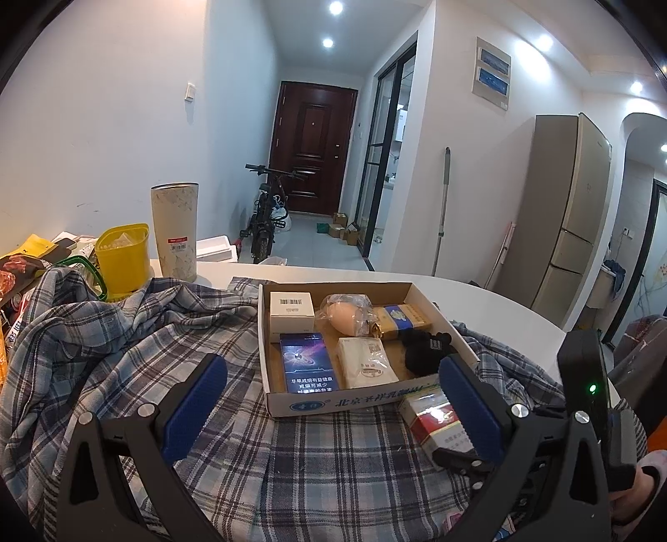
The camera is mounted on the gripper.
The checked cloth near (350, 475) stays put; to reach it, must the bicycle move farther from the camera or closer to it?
closer
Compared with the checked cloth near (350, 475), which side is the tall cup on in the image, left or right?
left
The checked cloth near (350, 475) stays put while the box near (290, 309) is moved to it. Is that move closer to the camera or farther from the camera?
closer
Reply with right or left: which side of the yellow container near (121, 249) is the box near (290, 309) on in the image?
right
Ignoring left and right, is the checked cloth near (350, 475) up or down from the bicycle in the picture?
down
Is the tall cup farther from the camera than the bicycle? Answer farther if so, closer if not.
closer
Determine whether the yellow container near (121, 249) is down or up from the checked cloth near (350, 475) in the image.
up
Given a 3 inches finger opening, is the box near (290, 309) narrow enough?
yes
